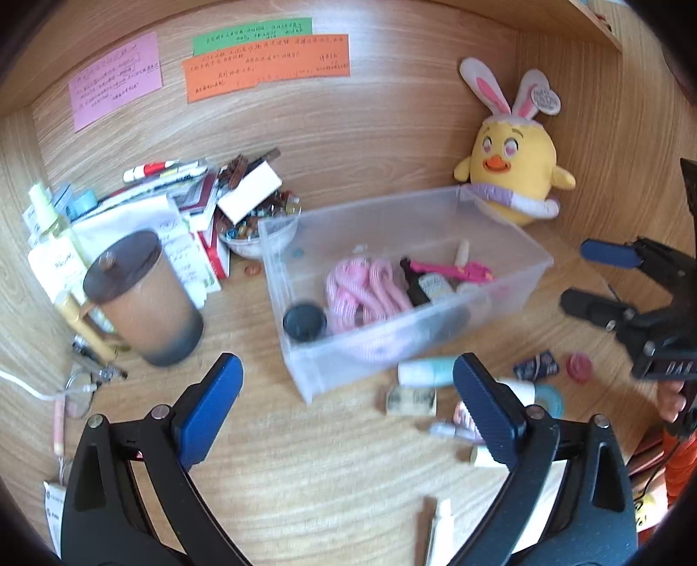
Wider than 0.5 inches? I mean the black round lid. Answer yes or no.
yes
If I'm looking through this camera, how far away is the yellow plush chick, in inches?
11.8
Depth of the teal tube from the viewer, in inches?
7.9
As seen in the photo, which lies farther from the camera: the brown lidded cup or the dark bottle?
dark bottle
